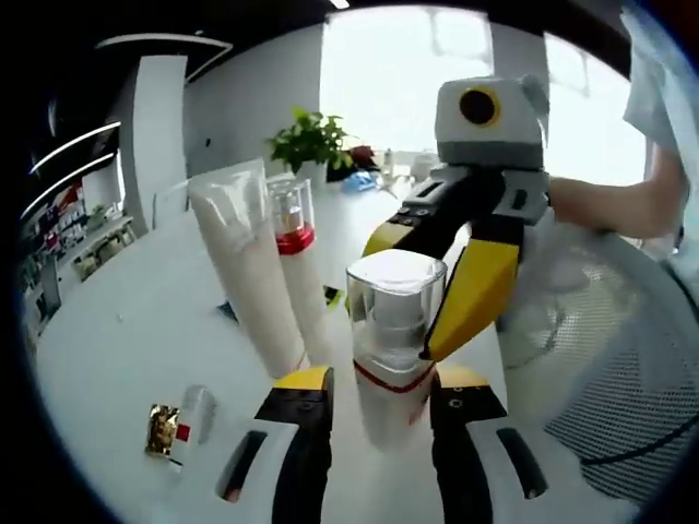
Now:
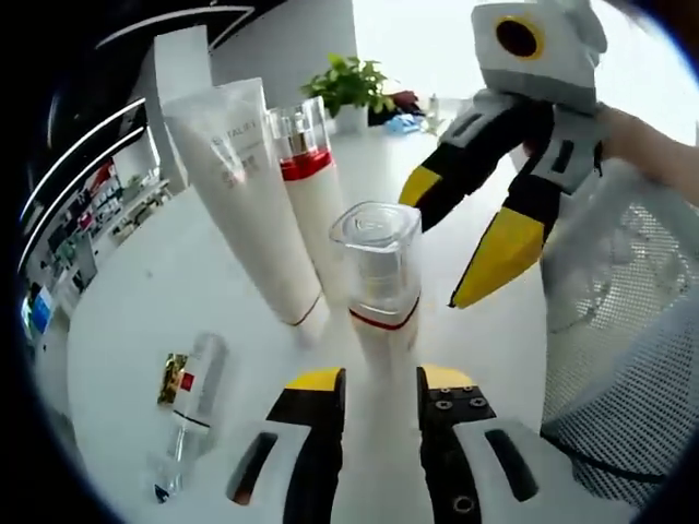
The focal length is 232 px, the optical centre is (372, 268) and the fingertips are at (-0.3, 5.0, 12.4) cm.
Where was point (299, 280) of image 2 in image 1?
[289, 340]
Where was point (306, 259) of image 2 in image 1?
[294, 322]
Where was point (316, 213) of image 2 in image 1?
[302, 283]
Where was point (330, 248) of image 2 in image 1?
[312, 313]
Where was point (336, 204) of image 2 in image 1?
[318, 276]
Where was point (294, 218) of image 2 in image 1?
[285, 287]
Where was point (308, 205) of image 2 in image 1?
[297, 276]
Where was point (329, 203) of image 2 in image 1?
[312, 275]
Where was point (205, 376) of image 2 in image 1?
[201, 428]
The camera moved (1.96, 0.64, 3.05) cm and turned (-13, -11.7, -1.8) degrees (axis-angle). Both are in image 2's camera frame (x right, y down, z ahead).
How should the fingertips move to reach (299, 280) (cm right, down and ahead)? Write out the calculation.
Same point in image 1: (289, 340)
Lens distortion: too large to triangulate
Depth ≈ 14.5 cm
Right of the camera = (x - centre x) * depth / focal length = (299 - 372) * 14.5 / 232 = -4.6 cm
Down from the camera = (y - centre y) * depth / focal length = (280 - 268) * 14.5 / 232 = 0.8 cm
From the fingertips = (right, down, depth) - fingertips = (-4.6, 0.8, 14.5) - (-0.3, 5.0, 12.4) = (-4.3, -4.2, 2.1) cm
Would closing now pinch that exact spot? no
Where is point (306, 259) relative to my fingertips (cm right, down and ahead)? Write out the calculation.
Same point in image 1: (294, 322)
Lens distortion: too large to triangulate
Depth ≈ 15.2 cm
Right of the camera = (x - centre x) * depth / focal length = (306 - 372) * 15.2 / 232 = -4.3 cm
Down from the camera = (y - centre y) * depth / focal length = (259 - 268) * 15.2 / 232 = -0.6 cm
From the fingertips = (right, down, depth) - fingertips = (-4.3, -0.6, 15.2) - (-0.3, 5.0, 12.4) = (-4.0, -5.6, 2.8) cm
Would closing now pinch that exact spot? no
